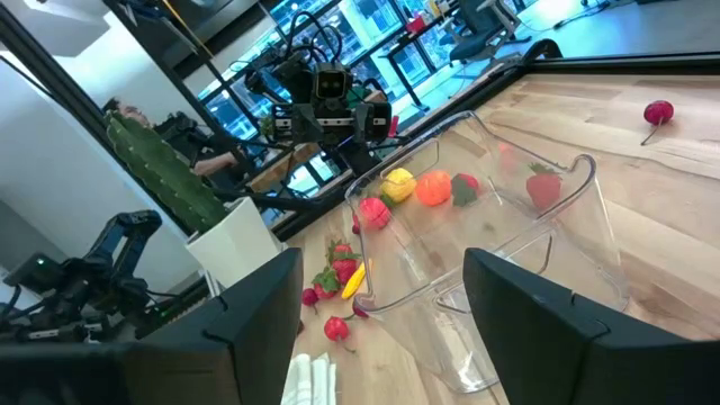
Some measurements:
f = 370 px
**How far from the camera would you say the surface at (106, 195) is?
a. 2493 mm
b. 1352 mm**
a. 2493 mm

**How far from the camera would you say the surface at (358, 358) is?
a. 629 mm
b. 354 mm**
b. 354 mm

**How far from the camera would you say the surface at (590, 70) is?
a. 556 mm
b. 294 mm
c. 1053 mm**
a. 556 mm

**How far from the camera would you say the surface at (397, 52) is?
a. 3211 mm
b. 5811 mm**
a. 3211 mm

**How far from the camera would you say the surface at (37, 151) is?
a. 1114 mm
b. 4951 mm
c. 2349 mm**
c. 2349 mm

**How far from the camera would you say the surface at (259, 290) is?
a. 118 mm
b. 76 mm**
b. 76 mm

